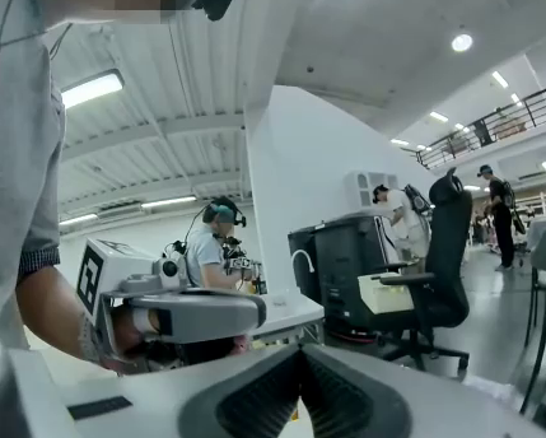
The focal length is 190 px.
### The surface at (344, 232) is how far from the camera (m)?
1.41 m

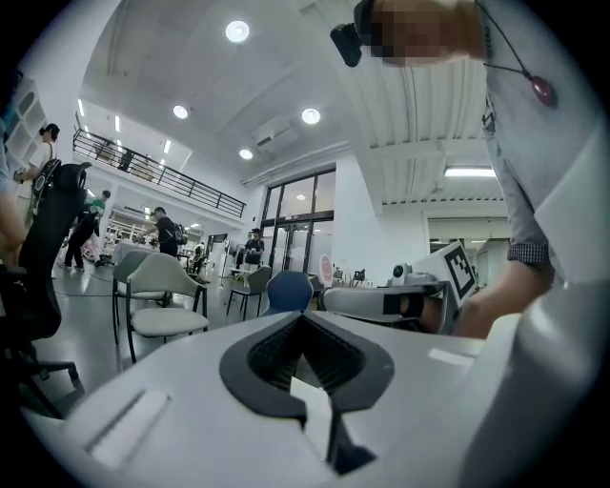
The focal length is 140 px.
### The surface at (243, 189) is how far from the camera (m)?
6.71 m

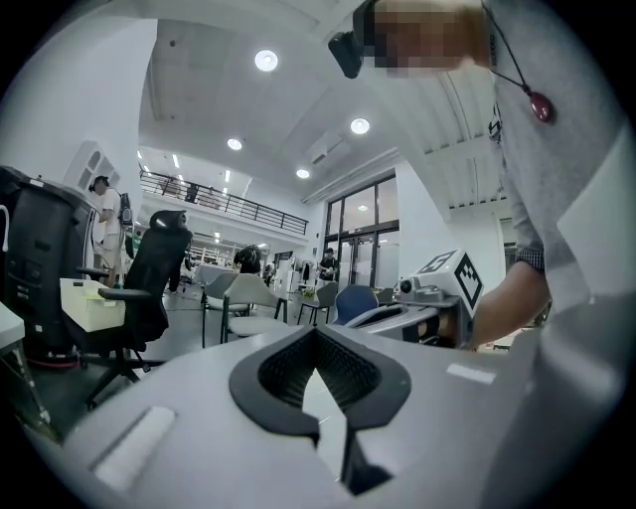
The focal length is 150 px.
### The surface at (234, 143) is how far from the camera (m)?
4.09 m

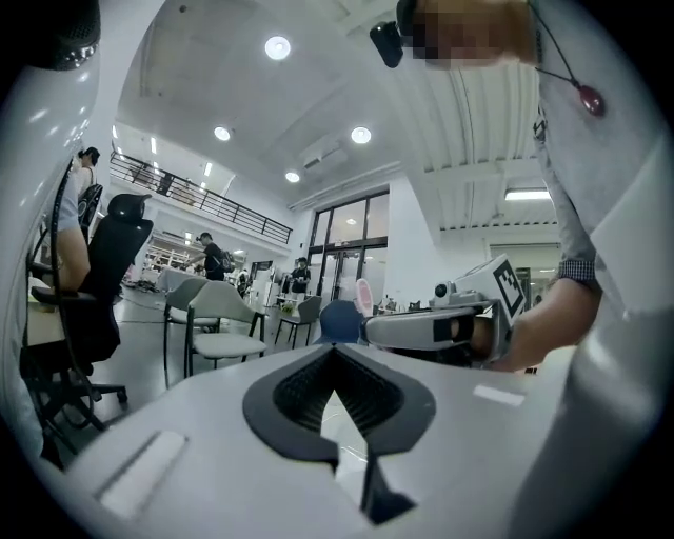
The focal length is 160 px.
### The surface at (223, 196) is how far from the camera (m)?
5.20 m

